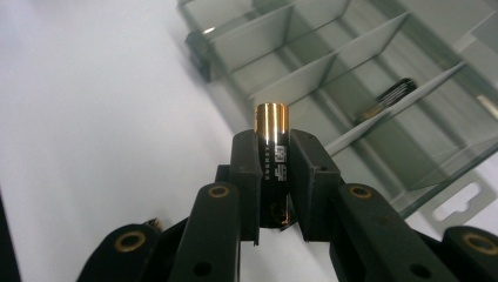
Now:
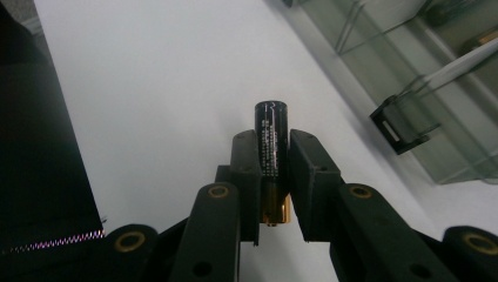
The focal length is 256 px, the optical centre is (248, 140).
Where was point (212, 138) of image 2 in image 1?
[137, 211]
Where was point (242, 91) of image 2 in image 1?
[166, 164]
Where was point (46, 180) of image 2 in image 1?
out of view
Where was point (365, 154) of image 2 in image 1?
hidden
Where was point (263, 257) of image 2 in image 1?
out of view
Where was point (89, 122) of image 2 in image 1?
[21, 202]
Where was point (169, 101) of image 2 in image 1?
[99, 177]
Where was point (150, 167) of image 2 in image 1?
[79, 243]
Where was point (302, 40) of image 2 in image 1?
[221, 112]
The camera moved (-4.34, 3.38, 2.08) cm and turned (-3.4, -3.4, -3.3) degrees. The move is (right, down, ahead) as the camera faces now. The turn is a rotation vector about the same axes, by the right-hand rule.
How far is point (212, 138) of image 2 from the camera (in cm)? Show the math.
Match in image 1: (137, 211)
Lens distortion: small
Corrected for the turn = (137, 211) rotated by (3.4, 3.4, 3.3) degrees = (153, 188)
Disparity in x = 153 − 212 = -59 px
Pixels from centre = 153 − 248 = -95 px
Depth = (focal length × move right − pixels from centre × move ahead) / disparity = (256 × (-4.34) − (-95) × 2.08) / (-59) = (-1111.04 − (-197.6)) / (-59) = -913.44 / (-59) = 15.5 cm
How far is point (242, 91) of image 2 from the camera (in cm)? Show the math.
Match in image 1: (166, 164)
Lens distortion: small
Corrected for the turn = (166, 164) rotated by (3.4, 3.4, 3.3) degrees = (182, 144)
Disparity in x = 182 − 242 = -60 px
Pixels from centre = 182 − 248 = -66 px
Depth = (focal length × move right − pixels from centre × move ahead) / disparity = (256 × (-4.34) − (-66) × 2.08) / (-60) = (-1111.04 − (-137.28)) / (-60) = -973.76 / (-60) = 16.2 cm
